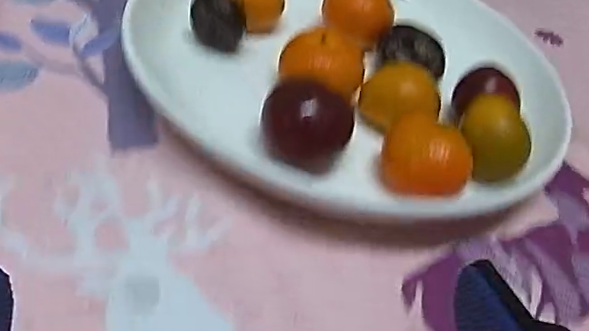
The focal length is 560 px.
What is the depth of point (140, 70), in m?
0.247
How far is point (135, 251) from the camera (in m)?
0.215
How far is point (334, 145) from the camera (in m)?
0.237
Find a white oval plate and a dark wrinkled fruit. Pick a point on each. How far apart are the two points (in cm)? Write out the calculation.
White oval plate: pixel (211, 96), depth ≈ 28.6 cm
Dark wrinkled fruit: pixel (216, 15), depth ≈ 30.4 cm
Offset in the image plane ≈ 4.6 cm
Depth offset = 30.4 − 28.6 = 1.8 cm
Distance = √(offset in the image plane² + depth offset²) = √(4.6² + 1.8²) = 4.9 cm
